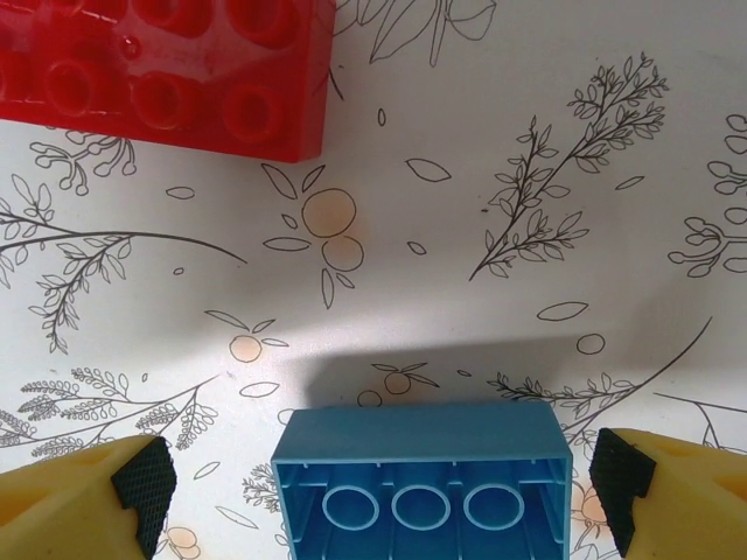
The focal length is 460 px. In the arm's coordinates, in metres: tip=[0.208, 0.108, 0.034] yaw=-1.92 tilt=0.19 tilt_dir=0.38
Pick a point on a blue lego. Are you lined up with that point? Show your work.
Blue lego: pixel (441, 481)
Going straight down, the gripper lands at: (386, 430)
Offset right in the picture ~ 0.013 m
Offset up in the picture ~ -0.011 m
Picture right, in the arm's axes = (cos(yaw), sin(yaw)) = (cos(-1.92), sin(-1.92)) = (-0.342, -0.940)
Picture up, in the arm's axes = (-sin(yaw), cos(yaw)) = (0.940, -0.342)
Move = offset right * picture right + offset up * picture up = 0.013 * (-0.342, -0.940) + (-0.011) * (0.940, -0.342) = (-0.015, -0.008) m
New position = tip + move = (0.208, 0.108) + (-0.015, -0.008) = (0.193, 0.100) m
Distance to move = sqrt((-0.015)**2 + (-0.008)**2) = 0.017 m
Lined up (within 0.02 m)? 0.017 < 0.02, so yes
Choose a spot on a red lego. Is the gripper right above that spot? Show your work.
Red lego: pixel (203, 75)
Going straight down, the gripper lands at: (386, 430)
Offset right in the picture ~ -0.031 m
Offset up in the picture ~ 0.073 m
Picture right, in the arm's axes = (cos(yaw), sin(yaw)) = (cos(-1.92), sin(-1.92)) = (-0.342, -0.940)
Picture up, in the arm's axes = (-sin(yaw), cos(yaw)) = (0.940, -0.342)
Move = offset right * picture right + offset up * picture up = -0.031 * (-0.342, -0.940) + 0.073 * (0.940, -0.342) = (0.079, 0.004) m
New position = tip + move = (0.208, 0.108) + (0.079, 0.004) = (0.287, 0.112) m
Distance to move = sqrt(0.079**2 + 0.004**2) = 0.079 m
Lined up (within 0.02 m)? 0.079 >= 0.02, so no
